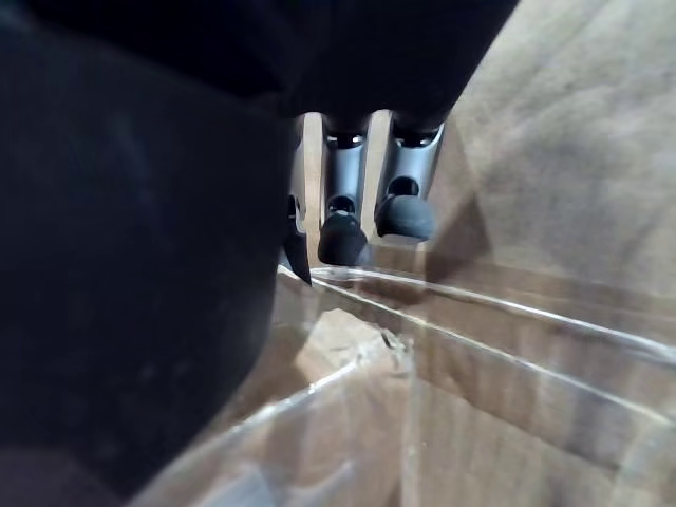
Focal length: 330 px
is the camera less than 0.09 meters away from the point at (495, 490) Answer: nope
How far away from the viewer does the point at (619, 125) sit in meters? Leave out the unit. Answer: 0.129
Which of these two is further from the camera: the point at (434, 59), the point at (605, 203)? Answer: point at (605, 203)
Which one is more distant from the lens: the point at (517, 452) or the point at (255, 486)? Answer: point at (517, 452)
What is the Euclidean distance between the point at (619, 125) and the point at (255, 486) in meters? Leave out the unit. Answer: 0.193
